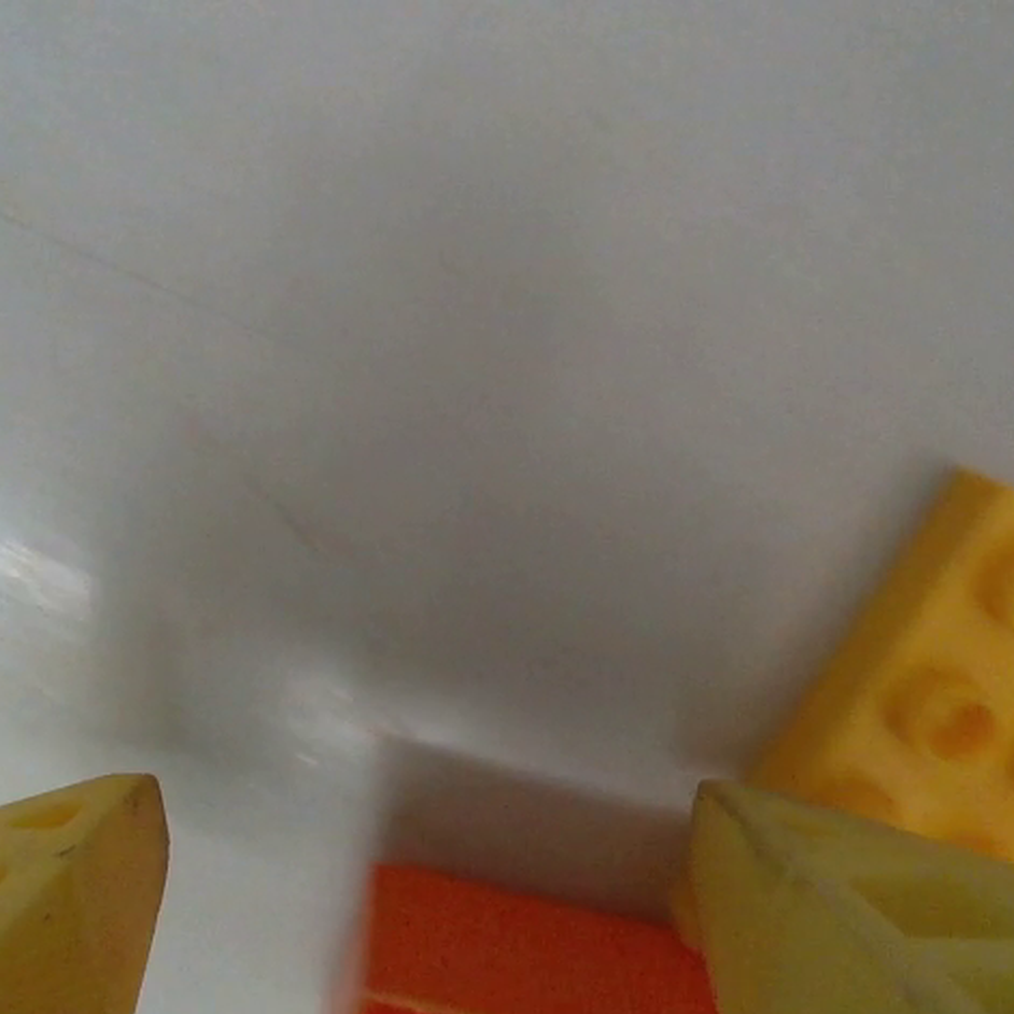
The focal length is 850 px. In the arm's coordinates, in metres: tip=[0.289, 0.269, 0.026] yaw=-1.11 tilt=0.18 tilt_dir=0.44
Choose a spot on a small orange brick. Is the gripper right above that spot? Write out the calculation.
Small orange brick: pixel (530, 959)
Spot straight below the gripper: (429, 769)
Error right in the picture ≈ 0.012 m
Error up in the picture ≈ -0.016 m
Picture right, in the arm's axes = (cos(yaw), sin(yaw)) = (cos(-1.11), sin(-1.11)) = (0.445, -0.896)
Picture up, in the arm's axes = (-sin(yaw), cos(yaw)) = (0.896, 0.445)
Move = error right * picture right + error up * picture up = 0.012 * (0.445, -0.896) + (-0.016) * (0.896, 0.445) = (-0.009, -0.018) m
Goal = tip + move = (0.289, 0.269) + (-0.009, -0.018) = (0.280, 0.251) m
Length of the move = sqrt((-0.009)^2 + (-0.018)^2) = 0.02012 m
Lined up (within 0.02 m)? 0.02012 >= 0.02, so no
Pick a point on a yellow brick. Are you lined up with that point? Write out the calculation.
Yellow brick: pixel (974, 687)
Spot straight below the gripper: (429, 769)
Error right in the picture ≈ 0.058 m
Error up in the picture ≈ 0.017 m
Picture right, in the arm's axes = (cos(yaw), sin(yaw)) = (cos(-1.11), sin(-1.11)) = (0.445, -0.896)
Picture up, in the arm's axes = (-sin(yaw), cos(yaw)) = (0.896, 0.445)
Move = error right * picture right + error up * picture up = 0.058 * (0.445, -0.896) + 0.017 * (0.896, 0.445) = (0.041, -0.044) m
Goal = tip + move = (0.289, 0.269) + (0.041, -0.044) = (0.330, 0.225) m
Length of the move = sqrt(0.041^2 + (-0.044)^2) = 0.060 m
Lined up (within 0.02 m)? 0.060 >= 0.02, so no
